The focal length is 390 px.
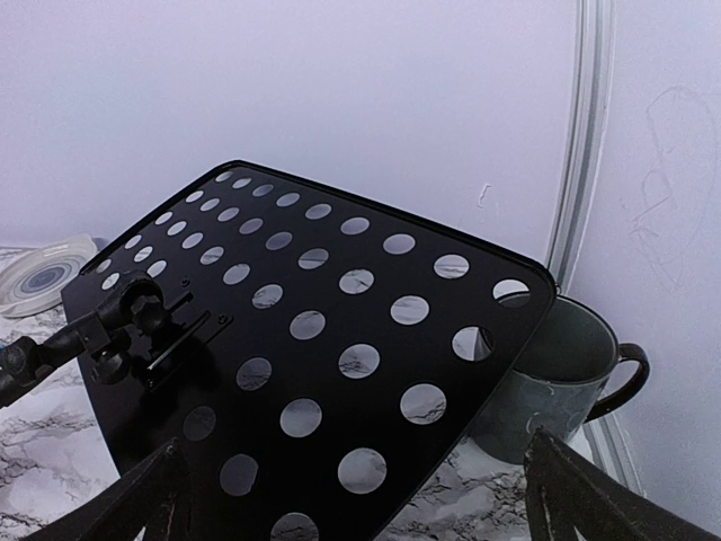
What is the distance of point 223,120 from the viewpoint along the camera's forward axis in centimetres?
43.3

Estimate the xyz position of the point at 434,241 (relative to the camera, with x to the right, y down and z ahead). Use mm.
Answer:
(55, -17, 254)

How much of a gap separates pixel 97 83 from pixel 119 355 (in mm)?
438

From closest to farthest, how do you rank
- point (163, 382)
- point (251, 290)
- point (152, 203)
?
point (163, 382)
point (251, 290)
point (152, 203)

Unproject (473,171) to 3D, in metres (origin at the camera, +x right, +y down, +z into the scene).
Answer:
(0.138, -0.108, 0.416)

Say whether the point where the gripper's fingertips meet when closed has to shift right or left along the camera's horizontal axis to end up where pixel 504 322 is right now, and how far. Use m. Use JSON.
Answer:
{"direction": "right", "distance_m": 0.080}

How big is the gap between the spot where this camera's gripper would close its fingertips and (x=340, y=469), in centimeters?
7.6

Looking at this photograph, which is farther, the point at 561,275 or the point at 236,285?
the point at 561,275

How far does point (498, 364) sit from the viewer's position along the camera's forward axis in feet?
0.58

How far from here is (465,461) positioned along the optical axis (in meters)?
0.23

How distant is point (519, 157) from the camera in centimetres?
39.6

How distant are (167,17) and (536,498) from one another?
54.4 cm

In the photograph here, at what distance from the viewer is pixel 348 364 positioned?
0.20m

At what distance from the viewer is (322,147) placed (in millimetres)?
434

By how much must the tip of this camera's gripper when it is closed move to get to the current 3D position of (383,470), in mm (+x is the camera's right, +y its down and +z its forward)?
(13, 37, 60)

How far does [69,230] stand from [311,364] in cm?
59.6

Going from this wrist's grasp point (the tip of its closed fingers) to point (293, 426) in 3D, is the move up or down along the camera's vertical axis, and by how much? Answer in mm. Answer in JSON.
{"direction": "down", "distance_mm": 26}

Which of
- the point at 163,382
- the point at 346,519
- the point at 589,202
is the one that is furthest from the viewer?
the point at 589,202

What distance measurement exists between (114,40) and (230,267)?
0.39m

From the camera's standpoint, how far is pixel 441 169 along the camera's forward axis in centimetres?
42.3

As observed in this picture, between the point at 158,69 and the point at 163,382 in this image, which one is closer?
the point at 163,382

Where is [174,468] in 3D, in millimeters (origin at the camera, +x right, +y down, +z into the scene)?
(-46, 52, 84)

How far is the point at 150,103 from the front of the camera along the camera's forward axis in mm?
431

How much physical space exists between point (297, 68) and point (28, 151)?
0.51 metres

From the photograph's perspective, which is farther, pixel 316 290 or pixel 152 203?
pixel 152 203

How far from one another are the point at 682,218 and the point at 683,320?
0.08 meters

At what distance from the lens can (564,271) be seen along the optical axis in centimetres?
41.7
